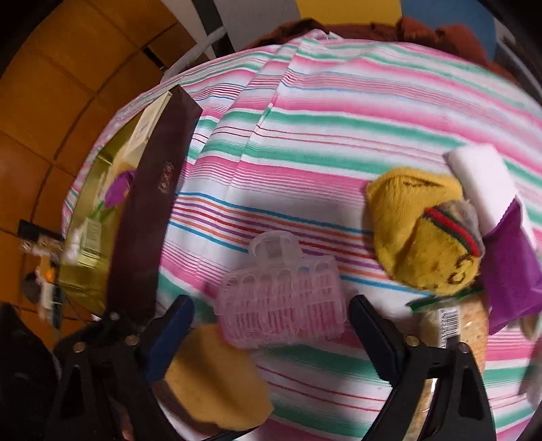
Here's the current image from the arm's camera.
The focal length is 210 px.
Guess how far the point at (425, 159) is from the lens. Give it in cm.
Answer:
About 12 centimeters.
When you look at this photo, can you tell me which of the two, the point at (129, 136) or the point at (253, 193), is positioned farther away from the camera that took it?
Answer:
It would be the point at (129, 136).
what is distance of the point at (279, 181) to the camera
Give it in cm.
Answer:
Depth: 15 centimeters.
